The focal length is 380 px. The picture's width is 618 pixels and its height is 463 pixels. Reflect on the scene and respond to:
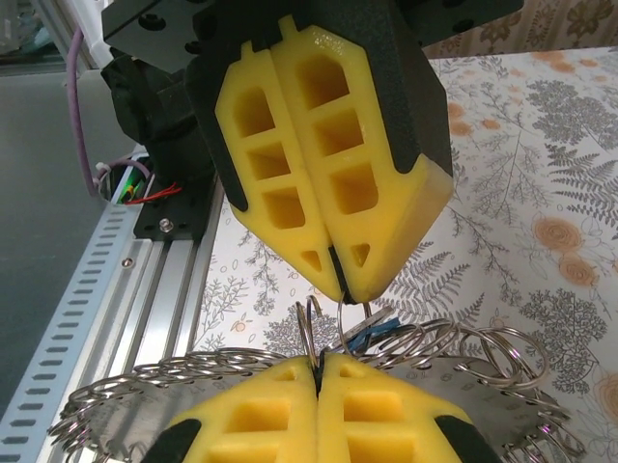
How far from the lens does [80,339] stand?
311 millimetres

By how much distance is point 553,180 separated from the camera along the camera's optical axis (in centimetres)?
38.6

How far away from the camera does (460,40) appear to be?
63.3cm

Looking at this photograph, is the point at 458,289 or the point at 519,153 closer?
the point at 458,289

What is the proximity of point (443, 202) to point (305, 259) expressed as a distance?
3.8 cm

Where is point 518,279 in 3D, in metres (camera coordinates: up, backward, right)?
(-0.040, -0.315, 0.174)

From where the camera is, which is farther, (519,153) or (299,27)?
(519,153)

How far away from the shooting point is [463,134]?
1.471 ft

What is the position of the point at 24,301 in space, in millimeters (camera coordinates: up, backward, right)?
(-64, -340, -262)

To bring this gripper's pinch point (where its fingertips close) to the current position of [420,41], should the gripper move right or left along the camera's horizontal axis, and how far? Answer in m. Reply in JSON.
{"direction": "right", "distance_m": 0.033}

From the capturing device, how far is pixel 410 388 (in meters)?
0.072

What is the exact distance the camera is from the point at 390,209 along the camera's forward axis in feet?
0.263

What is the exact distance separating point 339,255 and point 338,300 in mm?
12

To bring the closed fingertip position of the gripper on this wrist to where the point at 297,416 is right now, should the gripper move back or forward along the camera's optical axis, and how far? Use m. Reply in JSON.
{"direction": "back", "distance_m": 0.029}

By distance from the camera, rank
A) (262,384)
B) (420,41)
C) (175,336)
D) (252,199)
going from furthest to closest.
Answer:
(175,336)
(420,41)
(252,199)
(262,384)

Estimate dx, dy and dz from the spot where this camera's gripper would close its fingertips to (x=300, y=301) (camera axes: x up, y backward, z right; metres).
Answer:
(-0.023, -0.224, -0.010)

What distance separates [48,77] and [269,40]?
0.748m

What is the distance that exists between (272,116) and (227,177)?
2.1 cm

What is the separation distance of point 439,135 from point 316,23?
4.0 centimetres

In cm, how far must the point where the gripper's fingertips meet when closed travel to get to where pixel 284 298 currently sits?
23.0

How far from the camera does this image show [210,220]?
389 millimetres

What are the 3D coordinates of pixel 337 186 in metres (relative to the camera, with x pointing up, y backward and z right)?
(0.010, -0.086, 0.006)

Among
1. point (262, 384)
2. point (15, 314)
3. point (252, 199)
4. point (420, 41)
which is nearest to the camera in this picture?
point (262, 384)

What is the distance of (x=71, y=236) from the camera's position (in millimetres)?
388

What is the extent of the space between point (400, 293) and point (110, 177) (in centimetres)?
36.0

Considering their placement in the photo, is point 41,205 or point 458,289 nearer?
point 458,289

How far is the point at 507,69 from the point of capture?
0.538 meters
